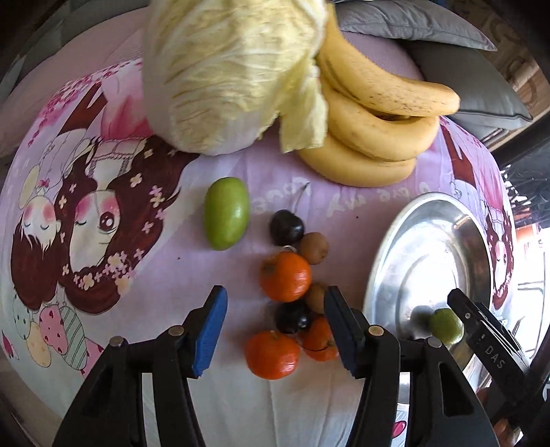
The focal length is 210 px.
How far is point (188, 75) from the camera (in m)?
0.073
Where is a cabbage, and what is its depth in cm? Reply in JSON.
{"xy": [226, 67], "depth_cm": 7.1}
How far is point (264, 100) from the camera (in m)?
0.100
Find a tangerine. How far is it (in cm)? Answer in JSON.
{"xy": [272, 354], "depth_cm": 13.0}
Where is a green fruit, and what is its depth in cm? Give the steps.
Location: (226, 200)
Opposite edges: (226, 177), (226, 249)
Size in pixels = 249 − 177 = 72 px
True size ≈ 5.3 cm
Depth = focal length × true size ÷ size in pixels = 210 × 5.3 ÷ 72 = 15.5 cm
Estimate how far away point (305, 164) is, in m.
0.186
